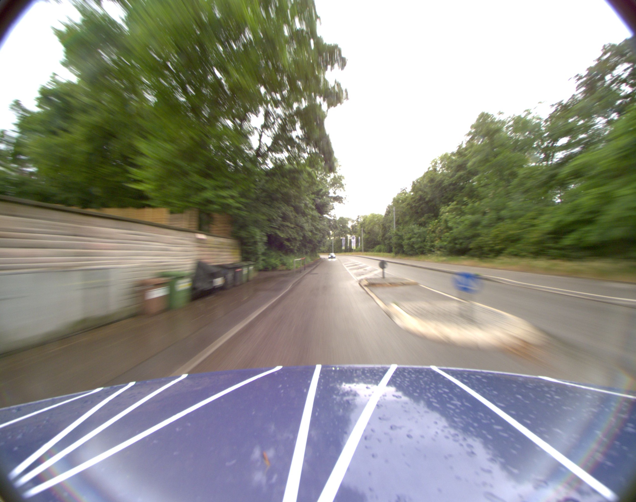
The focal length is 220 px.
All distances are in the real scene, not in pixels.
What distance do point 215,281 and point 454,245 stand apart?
21.5m

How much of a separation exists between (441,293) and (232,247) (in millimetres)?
9637

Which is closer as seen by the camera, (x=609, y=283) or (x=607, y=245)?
(x=609, y=283)

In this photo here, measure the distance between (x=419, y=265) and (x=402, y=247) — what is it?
1462 centimetres

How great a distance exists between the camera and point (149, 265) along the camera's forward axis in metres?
6.05

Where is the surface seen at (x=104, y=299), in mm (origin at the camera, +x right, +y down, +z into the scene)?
(-4562, 987, 4752)

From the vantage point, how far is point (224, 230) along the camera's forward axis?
12185 millimetres

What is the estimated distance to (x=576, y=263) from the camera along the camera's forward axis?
37.3ft

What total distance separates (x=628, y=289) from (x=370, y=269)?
14066 mm

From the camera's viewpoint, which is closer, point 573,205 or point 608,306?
point 608,306

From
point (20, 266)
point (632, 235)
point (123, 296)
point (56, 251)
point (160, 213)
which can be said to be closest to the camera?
point (20, 266)

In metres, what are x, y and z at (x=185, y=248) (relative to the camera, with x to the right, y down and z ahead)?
(-4.53, -0.16, 7.56)

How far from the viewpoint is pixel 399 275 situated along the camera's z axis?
1562 cm

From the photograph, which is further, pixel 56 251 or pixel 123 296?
pixel 123 296

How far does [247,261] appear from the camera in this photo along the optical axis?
43.7ft

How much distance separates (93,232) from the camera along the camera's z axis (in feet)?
15.2

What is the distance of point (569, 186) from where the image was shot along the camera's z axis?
41.6 feet

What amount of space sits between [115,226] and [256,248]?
8096 millimetres

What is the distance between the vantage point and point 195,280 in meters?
7.14

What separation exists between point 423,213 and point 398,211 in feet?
48.5

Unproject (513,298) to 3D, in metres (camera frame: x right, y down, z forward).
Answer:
(6.57, 1.52, 7.55)

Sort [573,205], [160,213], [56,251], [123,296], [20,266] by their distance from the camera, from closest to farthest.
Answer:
[20,266], [56,251], [123,296], [573,205], [160,213]

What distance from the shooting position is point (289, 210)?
2096cm
